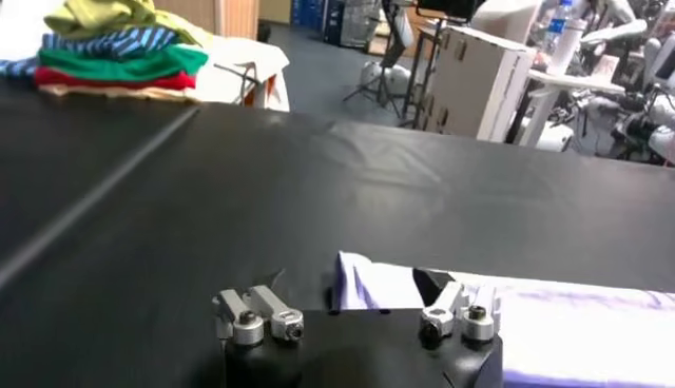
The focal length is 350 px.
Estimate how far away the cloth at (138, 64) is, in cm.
58.8
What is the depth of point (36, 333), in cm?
20.6
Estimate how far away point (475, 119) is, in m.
1.353
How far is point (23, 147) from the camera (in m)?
0.381
